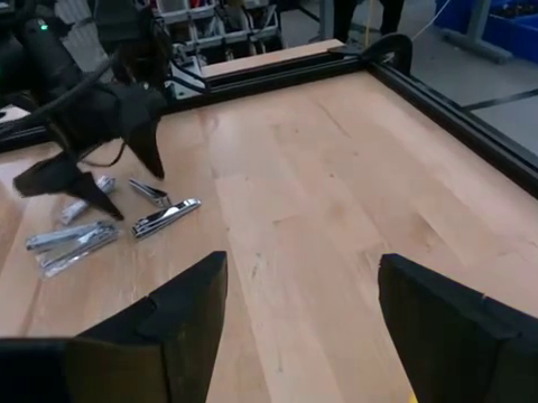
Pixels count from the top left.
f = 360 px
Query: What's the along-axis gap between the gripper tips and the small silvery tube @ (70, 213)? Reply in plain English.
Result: The forward offset of the small silvery tube @ (70, 213) from the gripper's fingertips along the gripper's axis is 29.6 cm.
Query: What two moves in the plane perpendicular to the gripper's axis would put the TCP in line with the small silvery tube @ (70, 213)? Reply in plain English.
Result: The sideways and vertical offset from the gripper's axis to the small silvery tube @ (70, 213) is 24.1 cm left and 10.4 cm down.
